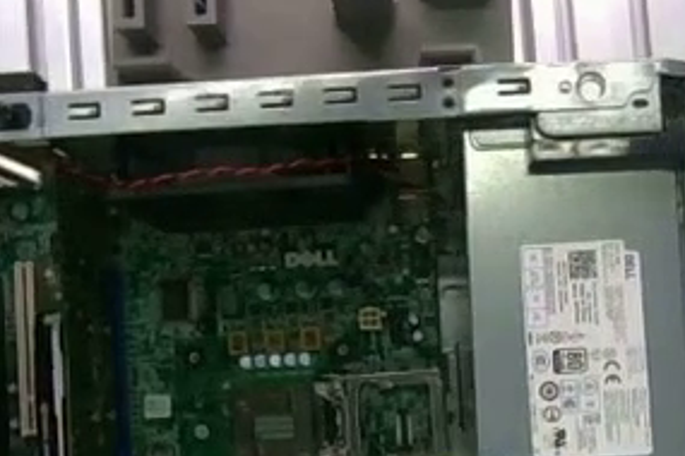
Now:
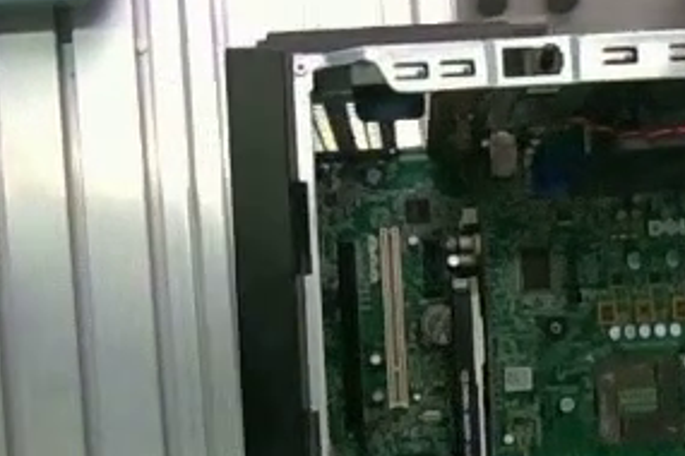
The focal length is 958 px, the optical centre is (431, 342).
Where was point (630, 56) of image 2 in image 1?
[94, 111]
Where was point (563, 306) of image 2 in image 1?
[201, 336]
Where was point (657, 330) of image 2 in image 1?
[287, 359]
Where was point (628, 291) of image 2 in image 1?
[264, 321]
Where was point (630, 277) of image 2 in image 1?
[267, 307]
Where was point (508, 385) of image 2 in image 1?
[147, 412]
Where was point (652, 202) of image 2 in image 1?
[288, 235]
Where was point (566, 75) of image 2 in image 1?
[33, 130]
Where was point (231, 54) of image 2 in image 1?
out of view
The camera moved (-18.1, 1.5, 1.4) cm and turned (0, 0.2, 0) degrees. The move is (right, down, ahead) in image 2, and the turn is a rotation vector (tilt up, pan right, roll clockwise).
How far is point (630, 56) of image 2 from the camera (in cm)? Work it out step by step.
In image 1: (94, 111)
Lens distortion: small
Corrected for the turn = (94, 111) rotated by (0, -0.2, 0) degrees = (90, 111)
Parallax in x = 90 - 630 = -540 px
Pixels from centre = 90 - 431 = -341 px
Depth = (focal length × move right - pixels from centre × move ahead) / parallax = (958 × (-18.1) - (-341) × 1.4) / (-540) = (-17339.8 - (-477.4)) / (-540) = -16862.4 / (-540) = 31.2 cm
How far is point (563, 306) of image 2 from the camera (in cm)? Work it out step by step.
In image 1: (201, 336)
Lens distortion: small
Corrected for the turn = (201, 336) rotated by (0, -0.2, 0) degrees = (197, 336)
Parallax in x = 197 - 563 = -366 px
Pixels from centre = 197 - 431 = -234 px
Depth = (focal length × move right - pixels from centre × move ahead) / parallax = (958 × (-18.1) - (-234) × 1.4) / (-366) = (-17339.8 - (-327.6)) / (-366) = -17012.2 / (-366) = 46.5 cm
